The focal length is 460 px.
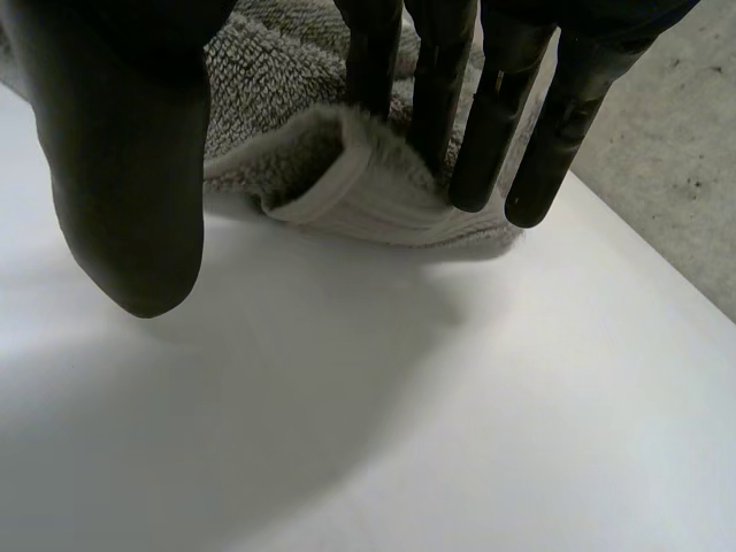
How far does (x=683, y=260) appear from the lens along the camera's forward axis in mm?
508

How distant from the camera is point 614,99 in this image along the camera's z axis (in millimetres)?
532

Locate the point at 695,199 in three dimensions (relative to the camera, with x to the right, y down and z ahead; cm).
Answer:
(36.5, -8.0, 49.5)

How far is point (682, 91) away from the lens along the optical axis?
489mm

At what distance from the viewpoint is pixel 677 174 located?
0.50 metres

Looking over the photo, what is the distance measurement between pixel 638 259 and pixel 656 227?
0.12 m

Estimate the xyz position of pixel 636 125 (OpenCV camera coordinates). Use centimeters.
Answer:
(31.6, -17.0, 52.1)

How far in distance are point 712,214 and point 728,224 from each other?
0.060 ft

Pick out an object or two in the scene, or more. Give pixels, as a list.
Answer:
- rolled-over hem (368, 206)

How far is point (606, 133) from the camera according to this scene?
54.3 centimetres

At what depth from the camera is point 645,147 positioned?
0.52 metres

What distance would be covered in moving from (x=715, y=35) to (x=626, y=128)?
0.372 feet

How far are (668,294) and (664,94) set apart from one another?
24.7 centimetres

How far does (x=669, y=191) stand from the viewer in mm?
509

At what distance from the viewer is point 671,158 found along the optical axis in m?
0.50
